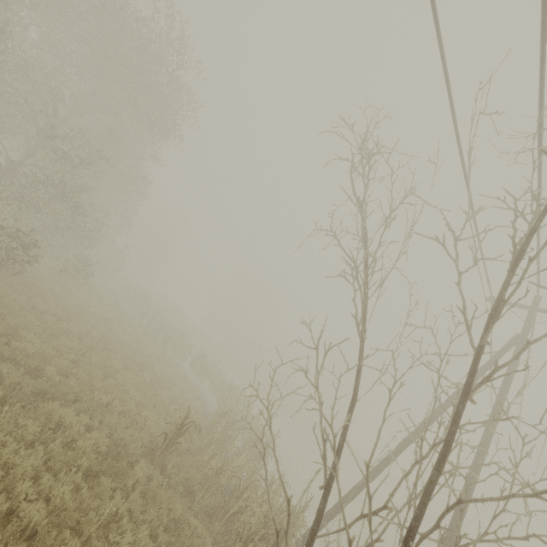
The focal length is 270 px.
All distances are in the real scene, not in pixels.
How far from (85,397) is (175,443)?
3.24m

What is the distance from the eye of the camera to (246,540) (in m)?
6.03

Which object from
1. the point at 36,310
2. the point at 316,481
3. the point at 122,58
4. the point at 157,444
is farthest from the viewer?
the point at 316,481

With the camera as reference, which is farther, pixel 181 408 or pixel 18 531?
pixel 181 408

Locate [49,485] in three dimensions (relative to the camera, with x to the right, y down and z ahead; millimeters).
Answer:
(-4485, 4262, 5488)

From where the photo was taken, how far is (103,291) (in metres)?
24.2

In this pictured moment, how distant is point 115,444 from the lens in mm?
7742

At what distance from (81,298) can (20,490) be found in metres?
15.1

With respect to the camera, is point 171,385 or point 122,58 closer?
point 171,385

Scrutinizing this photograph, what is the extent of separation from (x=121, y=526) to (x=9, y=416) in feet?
11.8

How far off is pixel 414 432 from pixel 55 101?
24929mm

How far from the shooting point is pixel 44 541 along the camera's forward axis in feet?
15.0

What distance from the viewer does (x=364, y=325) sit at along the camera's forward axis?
559 cm

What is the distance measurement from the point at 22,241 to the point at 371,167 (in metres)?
16.2

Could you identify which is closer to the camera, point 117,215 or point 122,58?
point 122,58

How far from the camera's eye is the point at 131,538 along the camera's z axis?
538 cm

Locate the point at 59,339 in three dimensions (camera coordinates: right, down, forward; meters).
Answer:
(-8.75, 2.71, 11.18)

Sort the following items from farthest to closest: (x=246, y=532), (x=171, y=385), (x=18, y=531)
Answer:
(x=171, y=385), (x=246, y=532), (x=18, y=531)

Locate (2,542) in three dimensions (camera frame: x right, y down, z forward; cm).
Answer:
(-417, 413, 420)

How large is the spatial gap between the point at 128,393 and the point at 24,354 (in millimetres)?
4279
